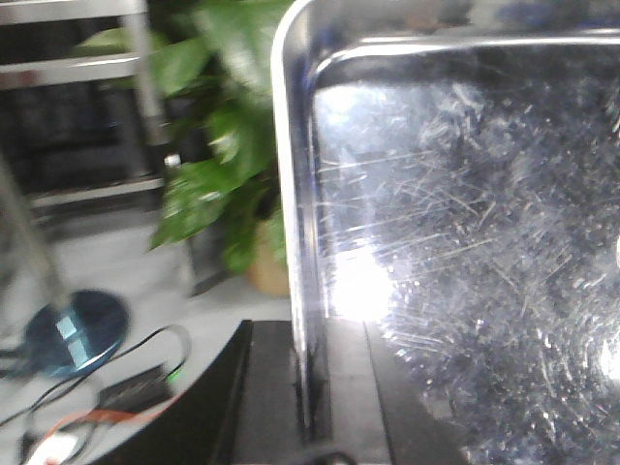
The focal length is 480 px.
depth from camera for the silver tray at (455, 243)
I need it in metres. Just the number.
0.178
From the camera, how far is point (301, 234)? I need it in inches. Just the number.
5.3
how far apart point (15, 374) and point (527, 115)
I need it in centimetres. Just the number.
139.0
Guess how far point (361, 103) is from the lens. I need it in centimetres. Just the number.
18.7
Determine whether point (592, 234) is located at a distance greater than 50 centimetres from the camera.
no
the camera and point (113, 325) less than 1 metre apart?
no
